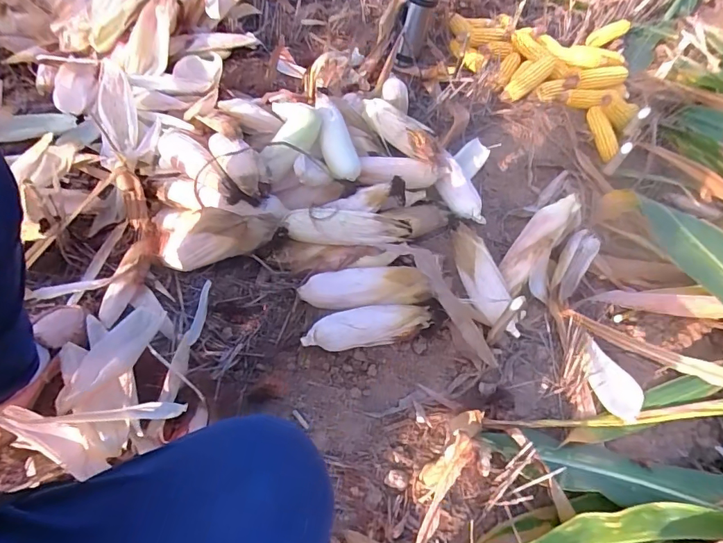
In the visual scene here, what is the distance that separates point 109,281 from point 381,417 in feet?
1.76

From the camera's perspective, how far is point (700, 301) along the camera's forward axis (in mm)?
892

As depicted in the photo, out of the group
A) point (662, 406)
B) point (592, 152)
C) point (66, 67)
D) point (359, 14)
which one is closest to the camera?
point (662, 406)

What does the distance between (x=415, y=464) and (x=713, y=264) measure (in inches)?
28.21

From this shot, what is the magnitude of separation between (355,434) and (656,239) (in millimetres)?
806

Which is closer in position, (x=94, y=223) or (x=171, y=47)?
(x=94, y=223)

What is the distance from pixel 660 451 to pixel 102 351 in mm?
957

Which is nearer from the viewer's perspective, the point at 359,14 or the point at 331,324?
the point at 331,324

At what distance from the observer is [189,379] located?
68.5 centimetres

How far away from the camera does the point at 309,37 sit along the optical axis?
1.49 m

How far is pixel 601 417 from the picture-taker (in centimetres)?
79.7

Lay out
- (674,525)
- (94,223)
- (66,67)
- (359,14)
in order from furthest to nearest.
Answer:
(359,14), (66,67), (94,223), (674,525)

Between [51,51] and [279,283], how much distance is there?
935 millimetres

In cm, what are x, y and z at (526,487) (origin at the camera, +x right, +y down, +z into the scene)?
(25.7, 33.4, 69.1)

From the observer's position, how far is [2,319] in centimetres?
54.8

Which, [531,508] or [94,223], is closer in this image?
[531,508]

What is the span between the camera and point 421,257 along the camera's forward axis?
2.702 ft

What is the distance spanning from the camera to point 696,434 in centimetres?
84.4

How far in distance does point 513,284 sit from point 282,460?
725mm

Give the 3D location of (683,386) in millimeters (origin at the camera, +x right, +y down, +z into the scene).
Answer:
(582, 208, 806)

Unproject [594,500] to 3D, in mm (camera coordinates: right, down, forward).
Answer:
(364, 358, 695)

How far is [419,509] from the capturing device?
2.280ft

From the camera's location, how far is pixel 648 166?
1198 mm
